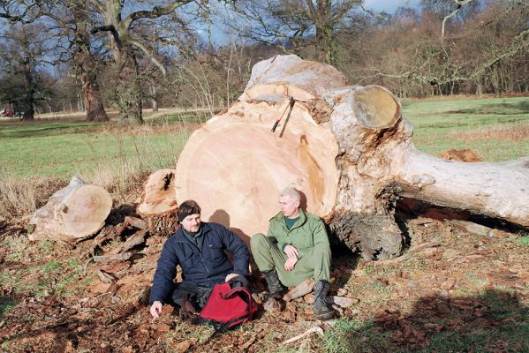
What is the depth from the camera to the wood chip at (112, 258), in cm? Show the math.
Edge pixels: (93, 260), (132, 255)
Physical size across the line of sight ≈ 37.7 cm
Apparent size = √((132 - 93)² + (260 - 255)²) = 39 px
Focal length ≈ 450 px
Distance = focal length × physical size / apparent size = 450 × 37.7 / 39 = 435.0 cm
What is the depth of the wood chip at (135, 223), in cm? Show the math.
Edge pixels: (124, 218), (147, 226)
Physical size across the line of sight ≈ 26.3 cm
Apparent size = √((147 - 124)² + (226 - 218)²) = 24 px
Distance = focal length × physical size / apparent size = 450 × 26.3 / 24 = 493.1 cm
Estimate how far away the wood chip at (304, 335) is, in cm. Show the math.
Edge pixels: (281, 343), (323, 332)
Physical size across the line of sight ≈ 26.0 cm
Apparent size = √((323 - 281)² + (343 - 332)²) = 43 px
Distance = focal length × physical size / apparent size = 450 × 26.0 / 43 = 272.1 cm
